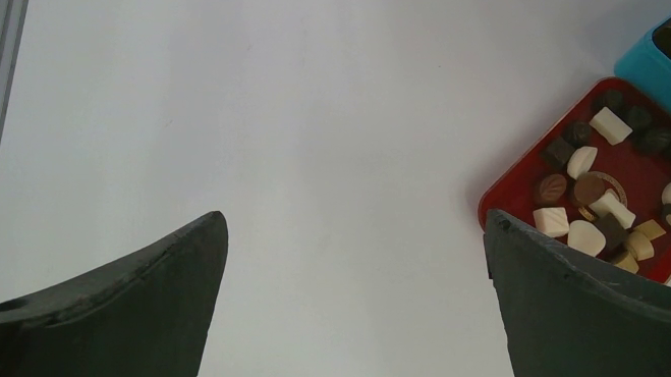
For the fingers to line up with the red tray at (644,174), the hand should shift 29.1 centimetres to the right.
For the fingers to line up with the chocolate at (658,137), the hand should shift 30.4 centimetres to the right.
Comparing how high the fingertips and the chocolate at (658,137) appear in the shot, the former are lower.
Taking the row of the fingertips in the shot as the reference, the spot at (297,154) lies above it.
